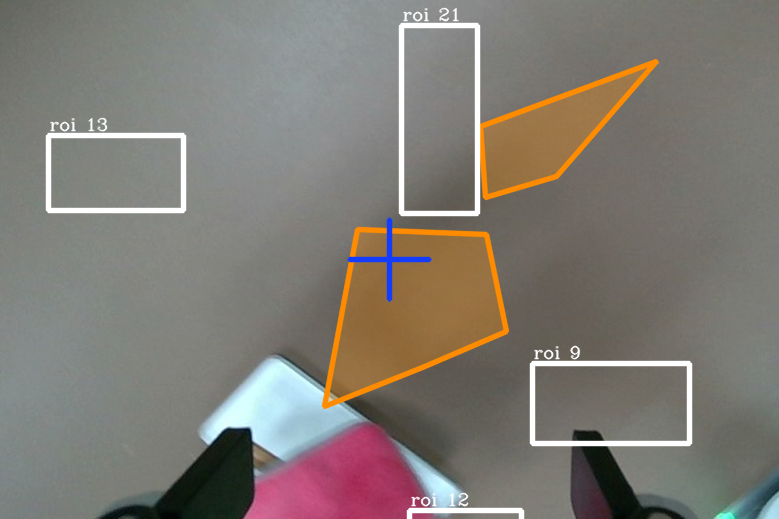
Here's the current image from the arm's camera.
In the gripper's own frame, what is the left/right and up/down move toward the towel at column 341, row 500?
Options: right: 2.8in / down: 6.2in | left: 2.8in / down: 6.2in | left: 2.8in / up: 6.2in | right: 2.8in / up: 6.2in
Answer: left: 2.8in / down: 6.2in
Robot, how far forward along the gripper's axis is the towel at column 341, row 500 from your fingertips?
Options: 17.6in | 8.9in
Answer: 8.9in
